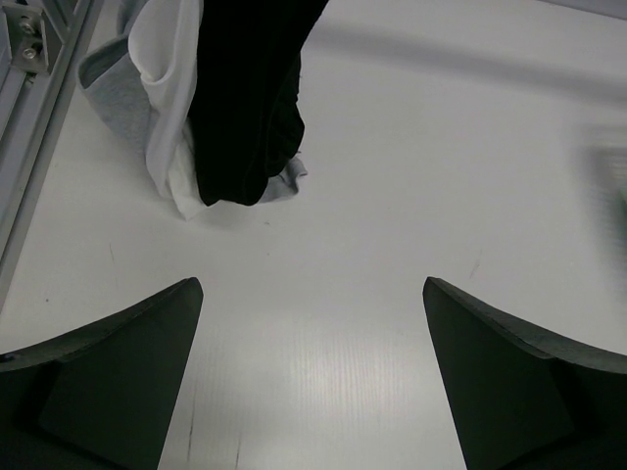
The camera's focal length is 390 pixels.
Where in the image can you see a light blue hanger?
Not visible.
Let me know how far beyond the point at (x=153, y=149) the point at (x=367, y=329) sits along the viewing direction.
7.0 cm.
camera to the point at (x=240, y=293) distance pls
37.2 cm.
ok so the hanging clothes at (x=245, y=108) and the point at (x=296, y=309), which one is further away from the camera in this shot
The point at (x=296, y=309).
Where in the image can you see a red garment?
Not found.
